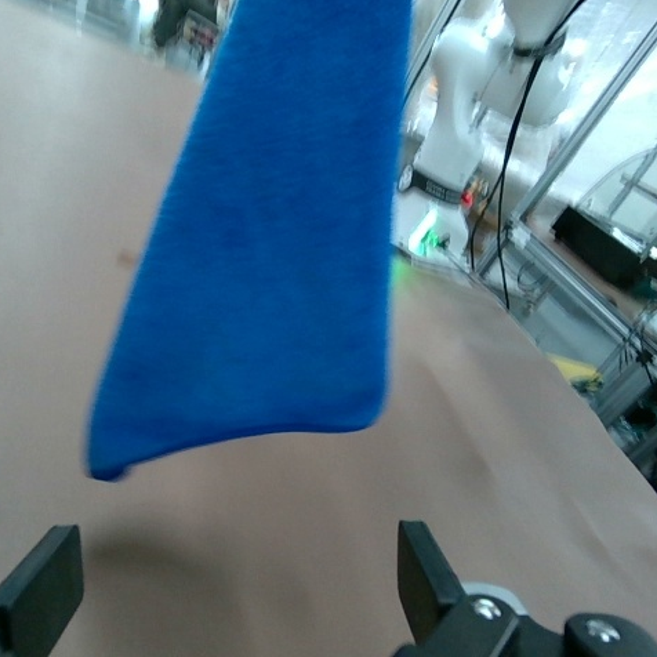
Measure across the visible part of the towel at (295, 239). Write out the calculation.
Actual size: about 10.5 cm
Opposite edges: (153, 230), (388, 246)
Apparent size = sqrt((388 - 153)^2 + (246 - 230)^2) = 236 px
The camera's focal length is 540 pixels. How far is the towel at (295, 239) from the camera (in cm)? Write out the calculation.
Depth = focal length * actual size / apparent size = 540 * 10.5 / 236 = 24.0 cm
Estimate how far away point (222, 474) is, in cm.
43.3
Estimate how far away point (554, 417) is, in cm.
77.2
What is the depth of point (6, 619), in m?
0.112
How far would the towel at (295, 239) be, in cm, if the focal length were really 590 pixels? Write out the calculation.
Depth = focal length * actual size / apparent size = 590 * 10.5 / 236 = 26.2 cm
